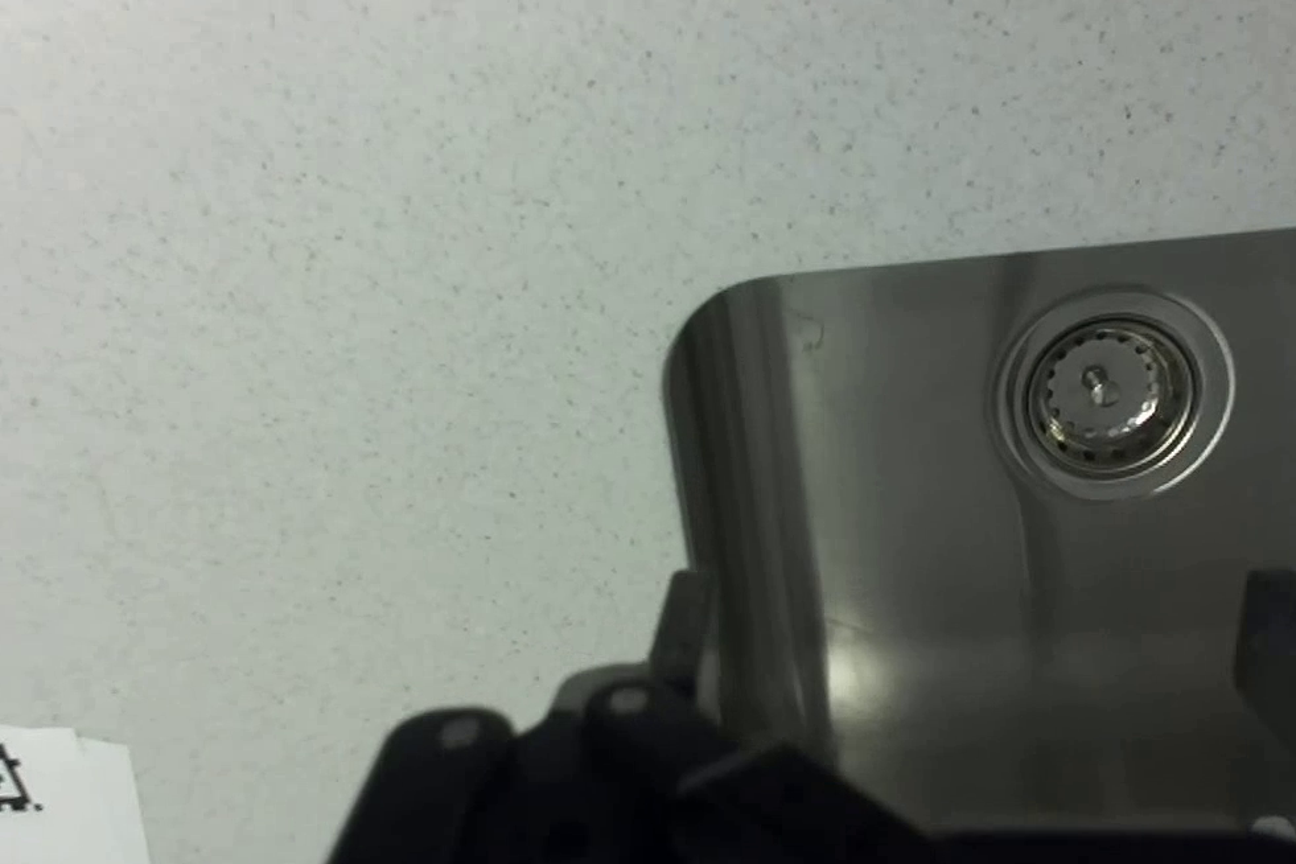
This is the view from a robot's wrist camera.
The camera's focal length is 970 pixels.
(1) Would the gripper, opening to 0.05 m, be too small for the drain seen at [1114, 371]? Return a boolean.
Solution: True
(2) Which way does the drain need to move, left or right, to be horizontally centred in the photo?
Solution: Left.
